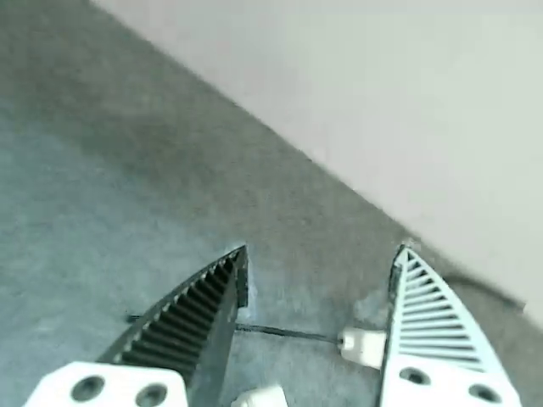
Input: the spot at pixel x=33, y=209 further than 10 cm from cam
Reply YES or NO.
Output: YES.
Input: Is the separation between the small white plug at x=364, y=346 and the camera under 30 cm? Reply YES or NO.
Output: YES.
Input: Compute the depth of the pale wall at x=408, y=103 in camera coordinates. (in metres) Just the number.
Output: 0.267
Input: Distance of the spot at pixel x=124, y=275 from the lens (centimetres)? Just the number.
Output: 23.0
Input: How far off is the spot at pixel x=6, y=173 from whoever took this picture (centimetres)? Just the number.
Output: 23.6
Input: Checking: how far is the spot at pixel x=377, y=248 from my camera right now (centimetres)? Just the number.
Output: 30.0
